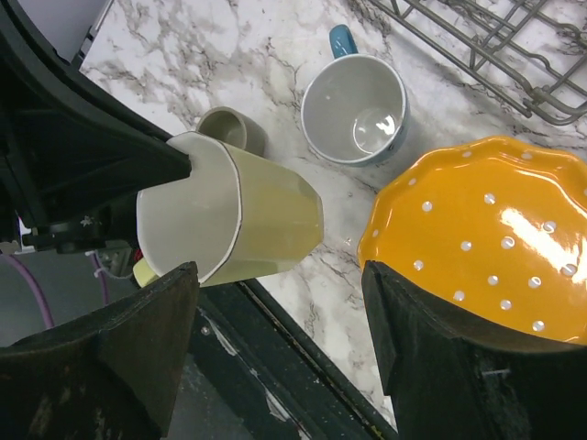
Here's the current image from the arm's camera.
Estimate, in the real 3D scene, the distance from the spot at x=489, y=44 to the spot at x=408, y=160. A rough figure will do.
12 centimetres
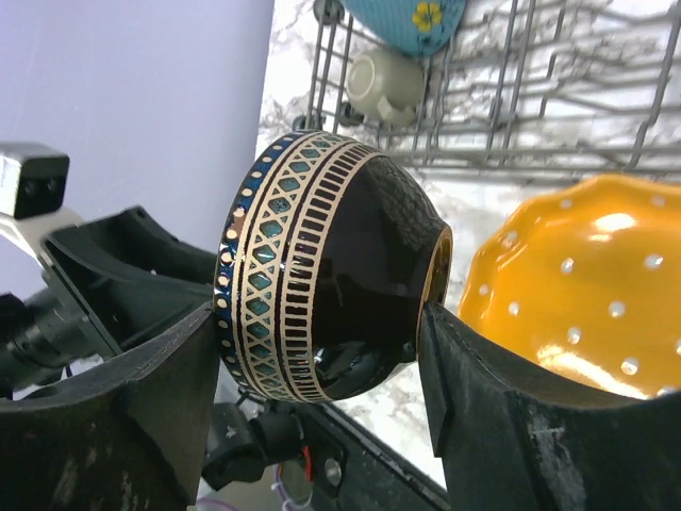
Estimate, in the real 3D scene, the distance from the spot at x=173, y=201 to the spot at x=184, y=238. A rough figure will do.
6 centimetres
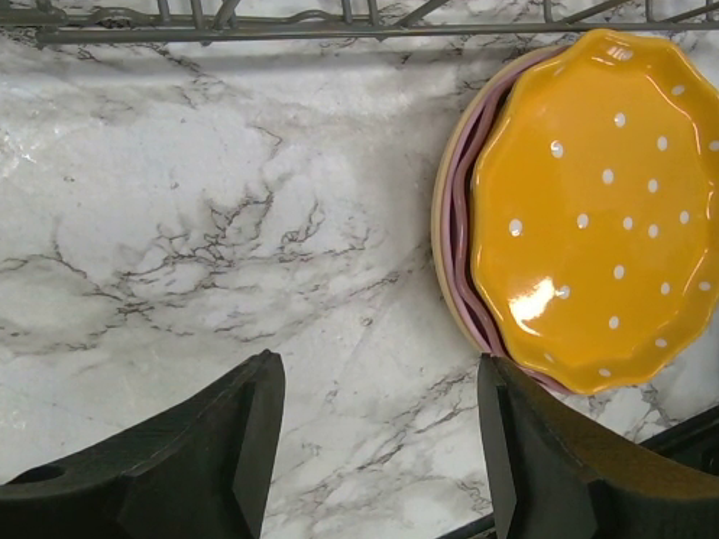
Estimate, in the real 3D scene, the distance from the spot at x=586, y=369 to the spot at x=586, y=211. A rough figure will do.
9 centimetres
